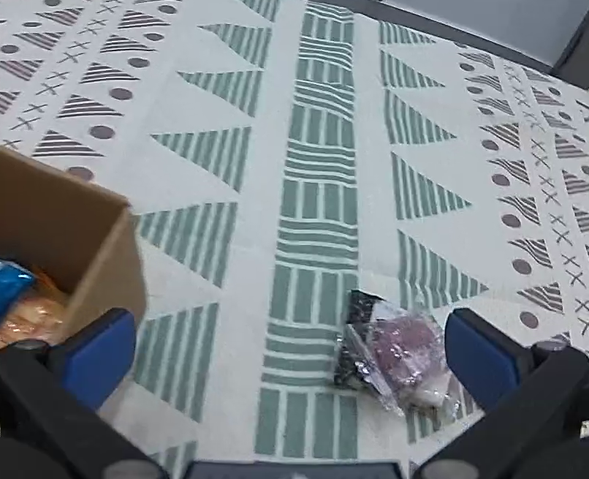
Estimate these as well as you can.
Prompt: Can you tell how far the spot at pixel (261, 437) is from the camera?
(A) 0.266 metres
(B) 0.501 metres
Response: (A)

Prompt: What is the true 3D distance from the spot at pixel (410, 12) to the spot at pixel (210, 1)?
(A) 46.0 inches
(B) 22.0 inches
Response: (A)

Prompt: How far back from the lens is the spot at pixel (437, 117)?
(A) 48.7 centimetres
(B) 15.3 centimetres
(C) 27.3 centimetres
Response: (A)

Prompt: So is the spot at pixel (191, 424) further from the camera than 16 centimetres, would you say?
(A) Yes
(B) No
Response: (A)

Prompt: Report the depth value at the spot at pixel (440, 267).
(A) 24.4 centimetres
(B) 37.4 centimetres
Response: (B)

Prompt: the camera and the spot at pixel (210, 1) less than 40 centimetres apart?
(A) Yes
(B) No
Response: (B)

